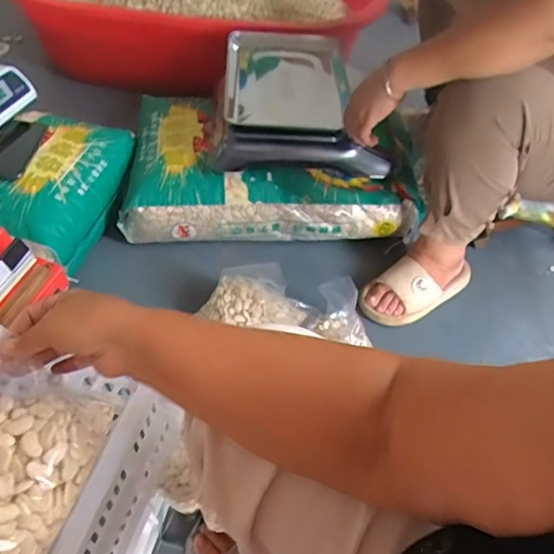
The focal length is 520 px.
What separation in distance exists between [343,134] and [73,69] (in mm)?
829

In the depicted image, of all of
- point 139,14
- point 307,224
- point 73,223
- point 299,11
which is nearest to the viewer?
point 73,223

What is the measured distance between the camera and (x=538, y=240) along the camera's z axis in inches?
44.27

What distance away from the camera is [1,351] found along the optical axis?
0.444m

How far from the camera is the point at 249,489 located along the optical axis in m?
0.426

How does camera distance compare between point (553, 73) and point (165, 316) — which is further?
point (553, 73)

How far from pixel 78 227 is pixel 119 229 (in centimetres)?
9.2

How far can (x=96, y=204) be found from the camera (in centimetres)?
97.5

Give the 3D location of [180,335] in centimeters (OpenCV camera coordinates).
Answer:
(-7.5, 4.5, 40.4)

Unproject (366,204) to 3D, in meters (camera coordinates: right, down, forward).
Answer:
(0.170, -0.138, 0.989)

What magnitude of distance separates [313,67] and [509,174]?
1.674ft

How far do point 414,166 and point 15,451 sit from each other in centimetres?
99.9

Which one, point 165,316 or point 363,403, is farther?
point 165,316

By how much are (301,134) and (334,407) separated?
64.8 centimetres

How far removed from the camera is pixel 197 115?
42.01 inches

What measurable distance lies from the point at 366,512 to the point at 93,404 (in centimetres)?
27.0

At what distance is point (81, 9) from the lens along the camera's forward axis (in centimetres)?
115.6

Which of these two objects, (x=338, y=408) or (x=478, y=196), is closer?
(x=338, y=408)

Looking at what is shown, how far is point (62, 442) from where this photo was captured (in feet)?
1.408

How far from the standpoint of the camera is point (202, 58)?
112.5 centimetres

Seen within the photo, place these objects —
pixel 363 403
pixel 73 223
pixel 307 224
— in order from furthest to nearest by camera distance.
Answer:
pixel 307 224 → pixel 73 223 → pixel 363 403

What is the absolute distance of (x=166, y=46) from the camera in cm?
114.2

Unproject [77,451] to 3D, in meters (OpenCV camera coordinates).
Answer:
(-0.169, 0.147, 0.437)
